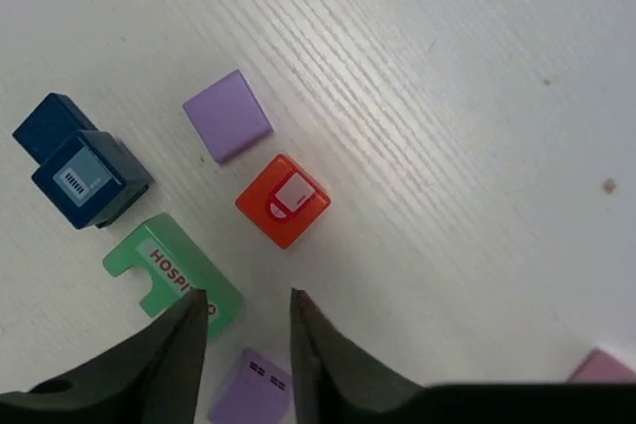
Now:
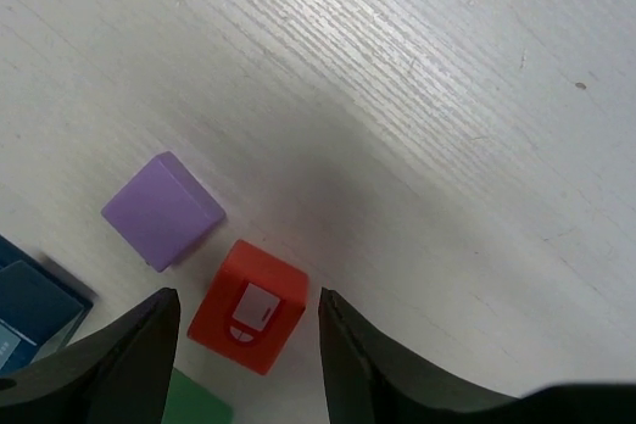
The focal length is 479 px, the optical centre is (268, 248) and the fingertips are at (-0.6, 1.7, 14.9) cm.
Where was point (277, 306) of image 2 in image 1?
[311, 195]
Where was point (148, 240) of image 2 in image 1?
[213, 134]
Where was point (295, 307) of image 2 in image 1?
[321, 202]
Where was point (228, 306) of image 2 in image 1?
[273, 187]
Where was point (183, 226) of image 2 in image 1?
[241, 129]
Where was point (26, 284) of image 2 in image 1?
[112, 148]
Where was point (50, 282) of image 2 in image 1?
[127, 154]
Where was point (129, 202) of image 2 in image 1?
[205, 102]
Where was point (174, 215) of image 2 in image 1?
[239, 117]
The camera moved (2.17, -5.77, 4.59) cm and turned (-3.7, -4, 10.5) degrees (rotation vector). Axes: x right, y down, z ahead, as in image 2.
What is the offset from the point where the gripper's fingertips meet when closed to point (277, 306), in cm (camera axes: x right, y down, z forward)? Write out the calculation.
Same point in image 1: (311, 195)
Lens distortion: small
Corrected for the turn = (311, 195) rotated by (3.7, 4, -10.5) degrees = (332, 153)
Shift in y = 153 - 306 = -153 px
Pixels from centre = 153 - 248 = -95 px
Depth = (focal length * move down - pixels from centre * move ahead) / shift = (479 * (-5.77) - (-95) * 4.59) / (-153) = (-2763.83 - (-436.05)) / (-153) = -2327.78 / (-153) = 15.2 cm
Right of the camera = (x - centre x) * depth / focal length = (277 - 268) * 15.2 / 479 = 0.3 cm
Down from the camera = (y - centre y) * depth / focal length = (306 - 248) * 15.2 / 479 = 1.8 cm
From the fingertips = (right, down, depth) - fingertips = (0.3, 1.8, 15.2) - (-0.6, 1.7, 14.9) = (0.9, 0.1, 0.3) cm
Would the fingertips close on that exact spot? yes
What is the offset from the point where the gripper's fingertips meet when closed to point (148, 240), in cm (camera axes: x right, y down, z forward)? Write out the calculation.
Same point in image 1: (213, 134)
Lens distortion: small
Corrected for the turn = (213, 134) rotated by (3.7, 4, -10.5) degrees = (223, 111)
Shift in y = 111 - 240 = -129 px
Pixels from centre = 111 - 248 = -137 px
Depth = (focal length * move down - pixels from centre * move ahead) / shift = (479 * (-5.77) - (-137) * 4.59) / (-129) = (-2763.83 - (-628.83)) / (-129) = -2135 / (-129) = 16.6 cm
Right of the camera = (x - centre x) * depth / focal length = (148 - 268) * 16.6 / 479 = -4.2 cm
Down from the camera = (y - centre y) * depth / focal length = (240 - 248) * 16.6 / 479 = -0.3 cm
From the fingertips = (right, down, depth) - fingertips = (-4.2, -0.3, 16.6) - (-0.6, 1.7, 14.9) = (-3.6, -2.0, 1.7) cm
Would the fingertips close on that exact spot? no
